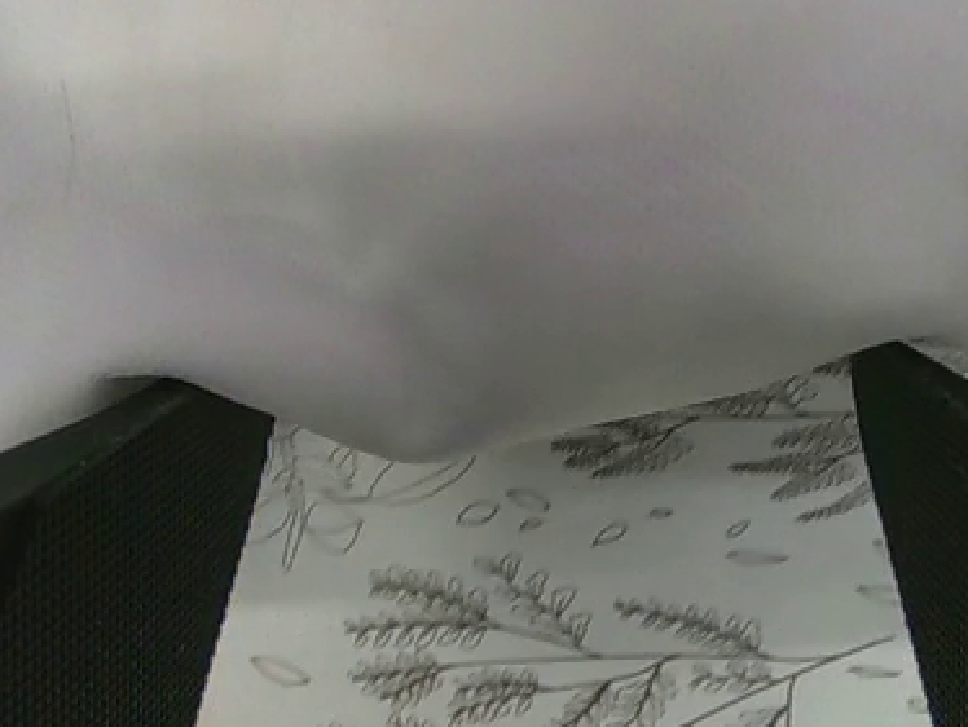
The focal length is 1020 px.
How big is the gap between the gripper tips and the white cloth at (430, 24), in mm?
52
